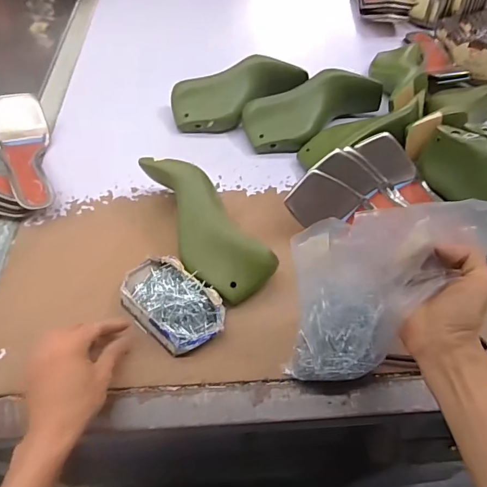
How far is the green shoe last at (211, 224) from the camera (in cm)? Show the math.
Edges: (140, 159), (256, 293)
True size ≈ 22.9 cm
Size in the image = √((256 − 140)² + (293 − 159)²) = 177 px
Focal length ≈ 410 px
Depth = focal length × true size / size in the image = 410 × 22.9 / 177 = 53.0 cm
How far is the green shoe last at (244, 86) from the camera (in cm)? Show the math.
Edges: (173, 120), (305, 71)
True size ≈ 23.5 cm
Size in the image = √((305 − 173)² + (120 − 71)²) = 141 px
Depth = focal length × true size / size in the image = 410 × 23.5 / 141 = 68.3 cm
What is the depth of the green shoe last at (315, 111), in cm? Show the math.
Edges: (248, 141), (380, 84)
True size ≈ 23.5 cm
Size in the image = √((380 − 248)² + (141 − 84)²) = 144 px
Depth = focal length × true size / size in the image = 410 × 23.5 / 144 = 66.9 cm
